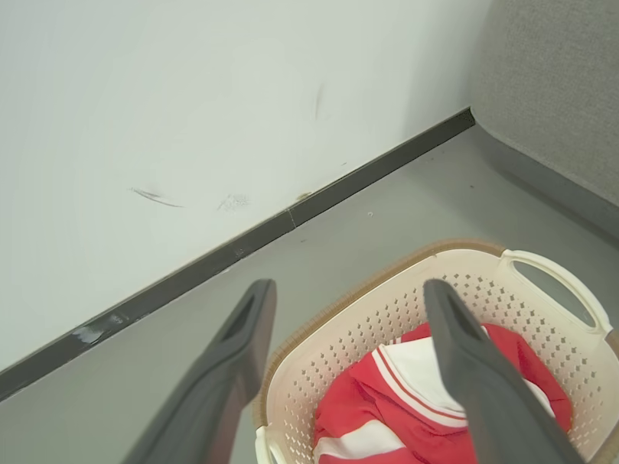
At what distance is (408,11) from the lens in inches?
19.49

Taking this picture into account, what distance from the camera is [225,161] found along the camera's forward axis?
515 millimetres

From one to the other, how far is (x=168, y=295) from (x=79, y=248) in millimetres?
147

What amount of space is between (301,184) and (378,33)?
9.50 inches

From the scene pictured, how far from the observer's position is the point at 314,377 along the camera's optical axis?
0.371m

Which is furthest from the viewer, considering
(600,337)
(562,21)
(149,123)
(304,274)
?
(304,274)

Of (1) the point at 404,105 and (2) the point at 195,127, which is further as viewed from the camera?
(1) the point at 404,105

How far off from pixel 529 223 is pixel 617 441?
362mm

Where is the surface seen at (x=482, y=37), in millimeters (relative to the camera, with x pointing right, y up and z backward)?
(219, 250, -453)

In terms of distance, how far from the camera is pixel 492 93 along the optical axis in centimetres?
46.9

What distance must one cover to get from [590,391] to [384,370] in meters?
0.182

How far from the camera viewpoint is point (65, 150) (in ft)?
1.386

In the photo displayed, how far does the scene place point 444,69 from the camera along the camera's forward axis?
587 millimetres

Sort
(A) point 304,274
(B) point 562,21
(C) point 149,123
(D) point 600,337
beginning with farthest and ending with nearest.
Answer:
(A) point 304,274
(C) point 149,123
(B) point 562,21
(D) point 600,337

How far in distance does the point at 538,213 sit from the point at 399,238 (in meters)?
0.217

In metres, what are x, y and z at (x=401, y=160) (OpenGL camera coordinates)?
(0.166, 0.130, -0.668)

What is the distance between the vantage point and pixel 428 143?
0.675 m

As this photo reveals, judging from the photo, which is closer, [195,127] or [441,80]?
[195,127]

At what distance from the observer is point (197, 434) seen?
0.064m

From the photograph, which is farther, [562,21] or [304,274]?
[304,274]

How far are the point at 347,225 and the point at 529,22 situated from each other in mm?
368

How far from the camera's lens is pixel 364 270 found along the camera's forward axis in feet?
1.805

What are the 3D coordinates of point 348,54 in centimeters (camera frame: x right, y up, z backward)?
(5.2, 23.7, -49.9)
